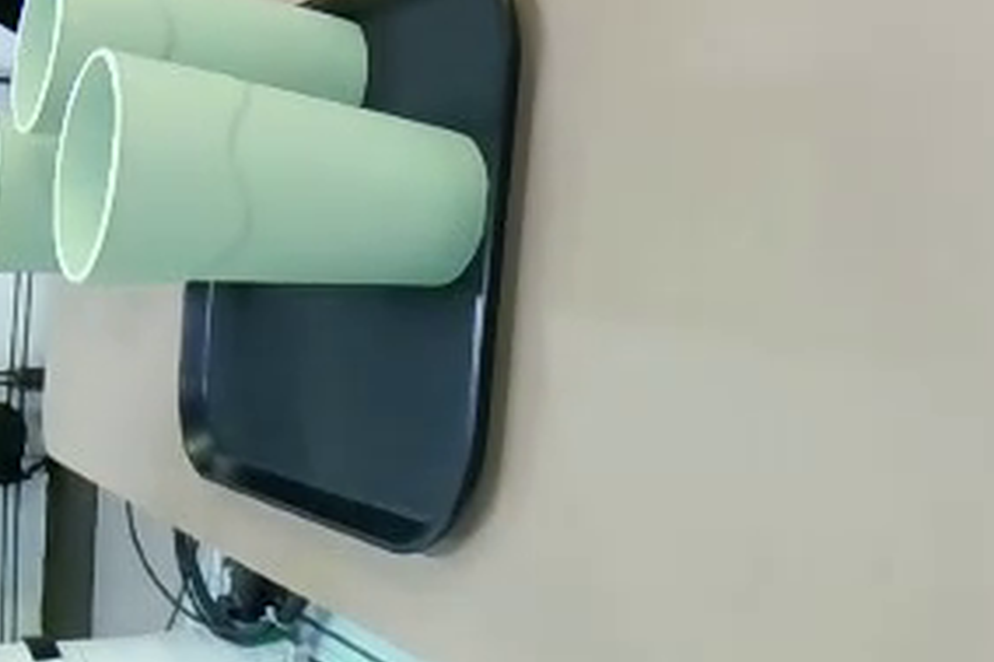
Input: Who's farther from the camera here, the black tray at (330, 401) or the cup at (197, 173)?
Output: black tray
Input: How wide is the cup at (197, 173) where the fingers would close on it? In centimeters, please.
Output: 7.3
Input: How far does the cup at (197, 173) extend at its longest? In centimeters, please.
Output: 17.3
